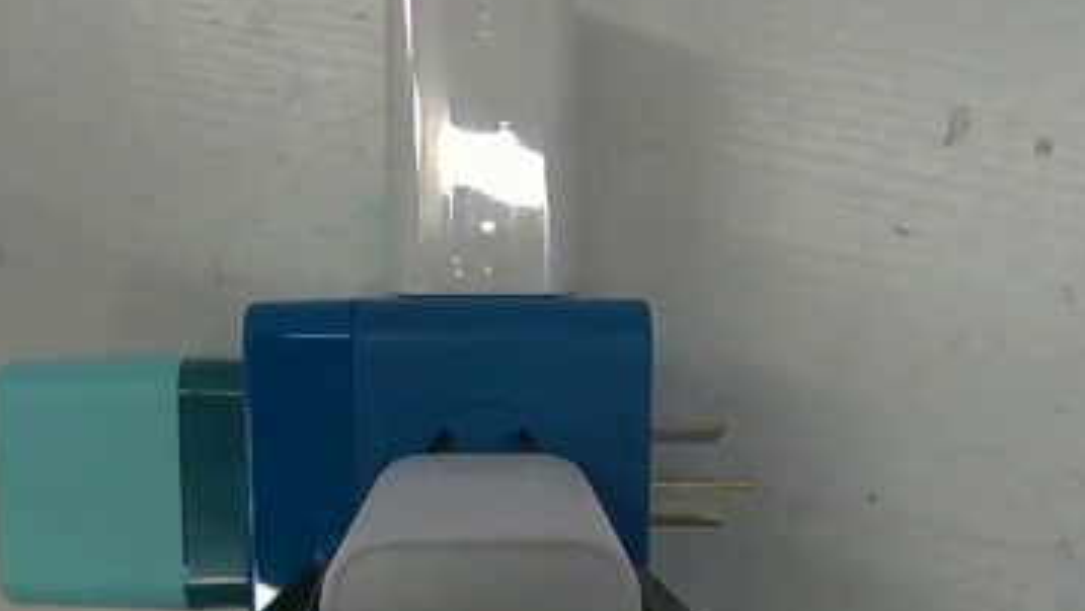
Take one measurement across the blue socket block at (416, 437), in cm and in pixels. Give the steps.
Actual span ≈ 5.6 cm
Opposite edges: (251, 445), (648, 428)
Apparent span = √((648 - 251)² + (445 - 428)²) = 397 px
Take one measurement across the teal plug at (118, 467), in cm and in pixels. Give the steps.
Actual span ≈ 3.9 cm
Opposite edges: (118, 357), (118, 606)
Apparent span = 606 - 357 = 249 px
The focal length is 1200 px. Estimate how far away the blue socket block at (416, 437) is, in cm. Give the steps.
Depth = focal length · actual span / apparent span = 1200 · 5.6 / 397 = 16.9 cm
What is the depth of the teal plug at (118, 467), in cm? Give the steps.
Depth = focal length · actual span / apparent span = 1200 · 3.9 / 249 = 18.8 cm
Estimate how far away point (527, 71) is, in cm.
17.3
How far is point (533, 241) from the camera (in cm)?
17.5
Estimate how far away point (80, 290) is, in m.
0.249
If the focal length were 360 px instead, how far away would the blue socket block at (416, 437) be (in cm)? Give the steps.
Depth = focal length · actual span / apparent span = 360 · 5.6 / 397 = 5.1 cm
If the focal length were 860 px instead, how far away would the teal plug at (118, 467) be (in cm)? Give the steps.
Depth = focal length · actual span / apparent span = 860 · 3.9 / 249 = 13.5 cm
